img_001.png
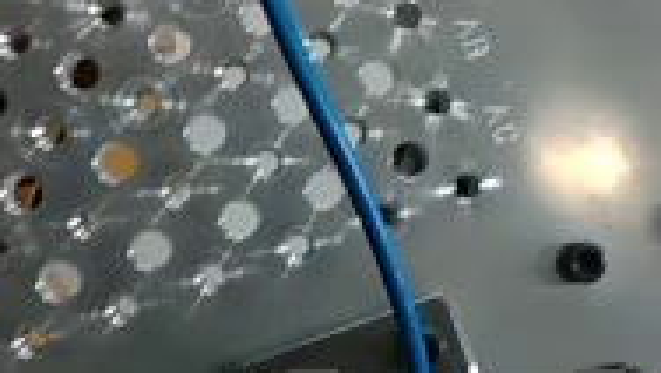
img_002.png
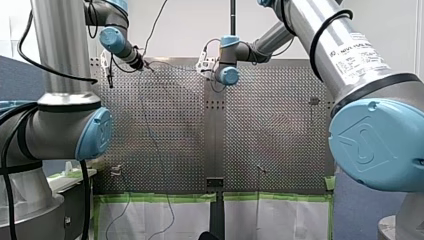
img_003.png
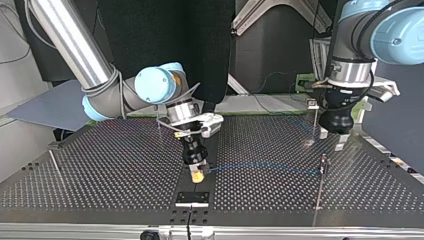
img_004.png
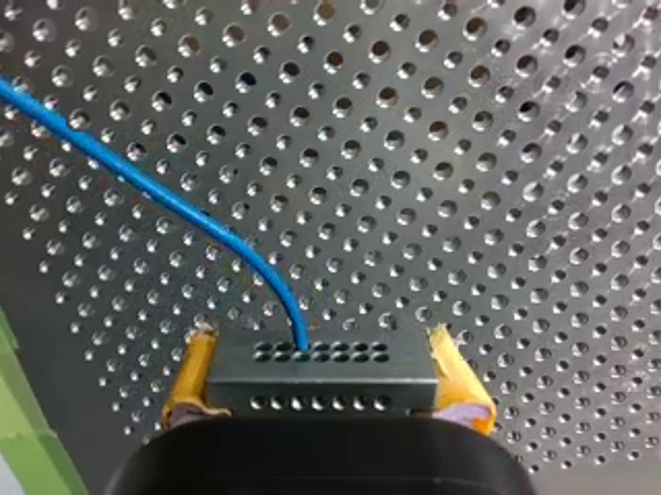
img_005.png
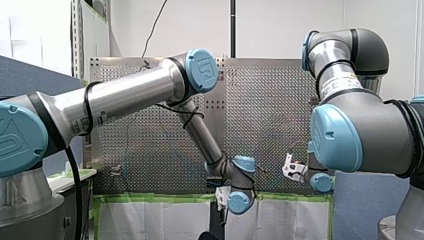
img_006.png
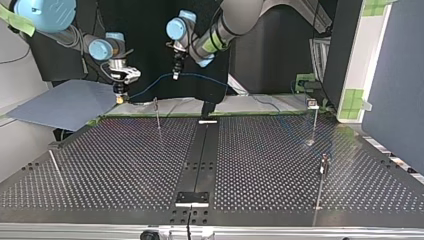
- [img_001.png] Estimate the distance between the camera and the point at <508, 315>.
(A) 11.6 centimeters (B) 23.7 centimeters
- B
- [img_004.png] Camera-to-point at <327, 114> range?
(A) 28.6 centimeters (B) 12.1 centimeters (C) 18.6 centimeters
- A
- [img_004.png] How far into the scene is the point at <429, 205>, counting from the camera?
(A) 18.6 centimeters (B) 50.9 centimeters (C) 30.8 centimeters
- C
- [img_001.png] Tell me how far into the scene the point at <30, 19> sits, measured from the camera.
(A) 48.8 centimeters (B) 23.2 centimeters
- B
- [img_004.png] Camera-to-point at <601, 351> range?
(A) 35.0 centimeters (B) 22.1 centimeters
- A
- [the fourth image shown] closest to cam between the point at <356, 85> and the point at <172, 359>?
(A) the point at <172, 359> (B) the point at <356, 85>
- B
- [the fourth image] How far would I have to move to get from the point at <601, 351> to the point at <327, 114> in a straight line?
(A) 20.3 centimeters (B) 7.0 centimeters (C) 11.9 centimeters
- A
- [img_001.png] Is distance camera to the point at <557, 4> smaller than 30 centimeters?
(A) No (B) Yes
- B
